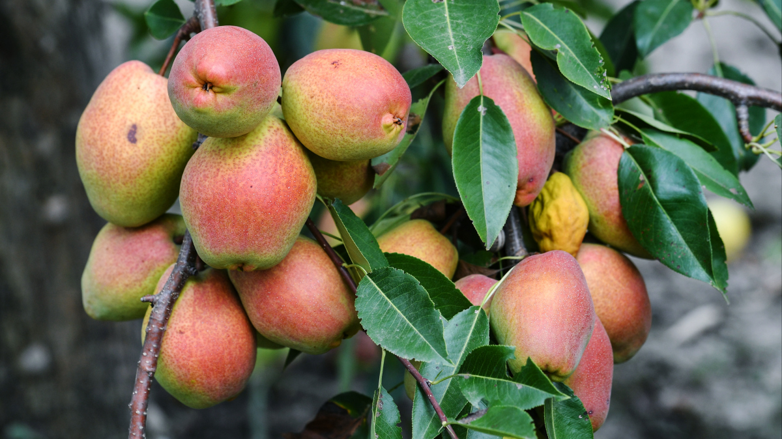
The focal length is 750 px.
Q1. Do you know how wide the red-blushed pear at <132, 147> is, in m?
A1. 0.059 m

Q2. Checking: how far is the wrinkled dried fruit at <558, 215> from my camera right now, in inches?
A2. 15.6 in

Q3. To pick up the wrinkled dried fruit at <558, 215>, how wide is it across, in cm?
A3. 3.1 cm

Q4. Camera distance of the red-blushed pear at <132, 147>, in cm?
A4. 37.8 cm

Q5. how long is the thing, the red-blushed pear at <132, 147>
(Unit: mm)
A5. 84 mm

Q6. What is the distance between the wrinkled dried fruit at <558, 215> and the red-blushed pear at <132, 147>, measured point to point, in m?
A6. 0.221 m

